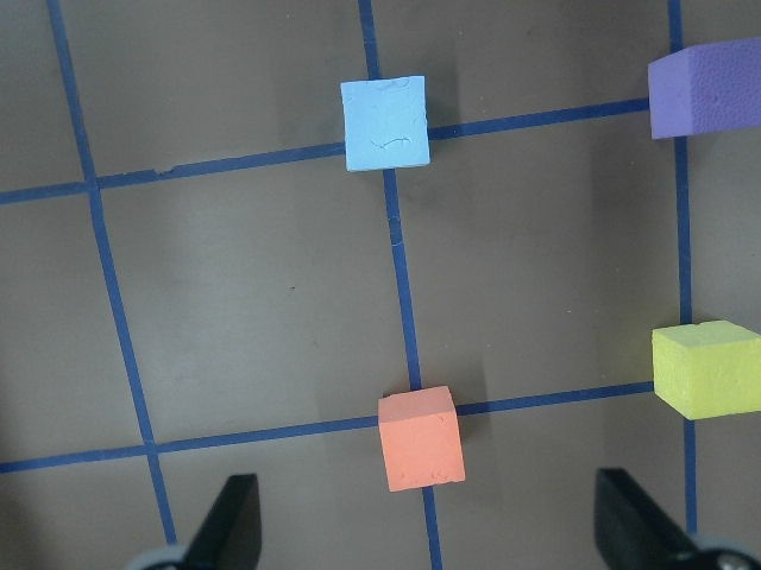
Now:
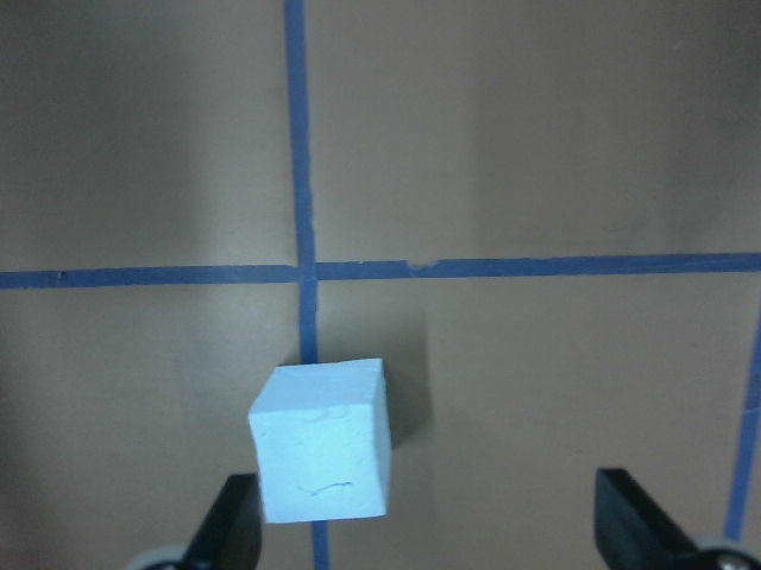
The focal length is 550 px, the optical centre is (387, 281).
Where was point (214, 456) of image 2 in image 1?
[51, 324]
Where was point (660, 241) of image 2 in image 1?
[308, 137]
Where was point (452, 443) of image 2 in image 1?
[207, 293]
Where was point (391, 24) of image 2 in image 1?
[116, 20]
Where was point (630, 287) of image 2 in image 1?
[297, 170]
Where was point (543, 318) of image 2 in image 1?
[248, 197]
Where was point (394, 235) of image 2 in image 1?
[142, 153]
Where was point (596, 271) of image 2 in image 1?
[273, 161]
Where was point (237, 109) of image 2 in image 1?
[31, 83]
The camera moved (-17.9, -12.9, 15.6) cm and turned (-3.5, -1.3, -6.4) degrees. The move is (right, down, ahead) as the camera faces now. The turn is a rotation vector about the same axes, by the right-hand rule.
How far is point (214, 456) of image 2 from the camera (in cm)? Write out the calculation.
Match in image 1: (51, 324)
Lens distortion: small
Without the rotation = (51, 324) rotated by (3.5, 1.3, 6.4) degrees = (67, 254)
Parallax in y = 254 − 456 = -202 px
Pixels from centre = 254 − 281 = -27 px
Depth = (focal length × move down − pixels from centre × move ahead) ÷ parallax = (550 × (-12.9) − (-27) × 15.6) ÷ (-202) = (-7095 − (-421.2)) ÷ (-202) = -6673.8 ÷ (-202) = 33.0 cm
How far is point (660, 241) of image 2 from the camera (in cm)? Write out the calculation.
Match in image 1: (308, 137)
Lens distortion: small
Without the rotation = (308, 137) rotated by (3.5, 1.3, 6.4) degrees = (338, 94)
Parallax in x = 338 − 660 = -322 px
Pixels from centre = 338 − 387 = -49 px
Depth = (focal length × move right − pixels from centre × move ahead) ÷ parallax = (550 × (-17.9) − (-49) × 15.6) ÷ (-322) = (-9845 − (-764.4)) ÷ (-322) = -9080.6 ÷ (-322) = 28.2 cm
